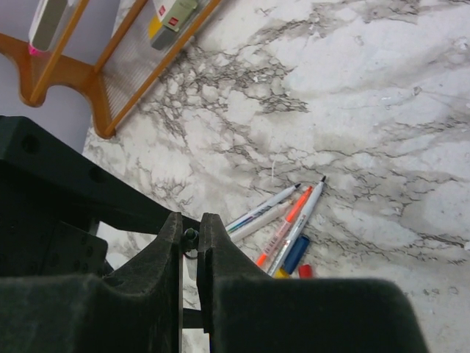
<question>A puck slides from the plain white pen at (306, 209) horizontally toward the right border of the image. Will it go over the image's central vertical line?</question>
<answer>No.</answer>
<question>After spinning the image a full circle, would the plain white pen at (306, 209) lie left or right of centre?</question>
<answer>Right.</answer>
